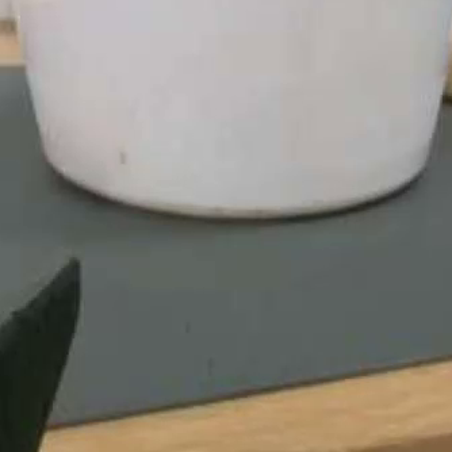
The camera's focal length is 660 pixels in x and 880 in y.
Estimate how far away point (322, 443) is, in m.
0.17
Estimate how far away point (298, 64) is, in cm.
24.6
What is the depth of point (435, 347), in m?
0.21
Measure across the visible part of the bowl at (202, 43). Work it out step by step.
Actual span: about 18.0 cm
Edge pixels: (20, 43), (449, 43)
Apparent span = 449 - 20 = 429 px
